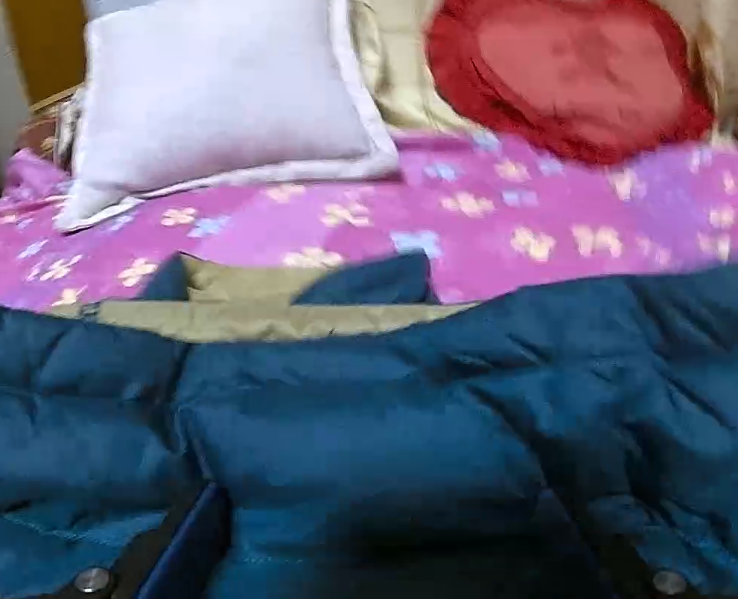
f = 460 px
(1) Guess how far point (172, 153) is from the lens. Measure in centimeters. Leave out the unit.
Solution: 47.6
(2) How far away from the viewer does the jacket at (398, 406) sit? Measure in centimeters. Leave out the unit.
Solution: 10.8
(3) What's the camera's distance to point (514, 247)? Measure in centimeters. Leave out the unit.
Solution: 33.5
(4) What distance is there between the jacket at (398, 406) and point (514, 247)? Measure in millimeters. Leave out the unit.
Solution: 258
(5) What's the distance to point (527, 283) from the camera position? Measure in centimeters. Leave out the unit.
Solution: 30.0
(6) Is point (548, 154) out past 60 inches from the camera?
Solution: no
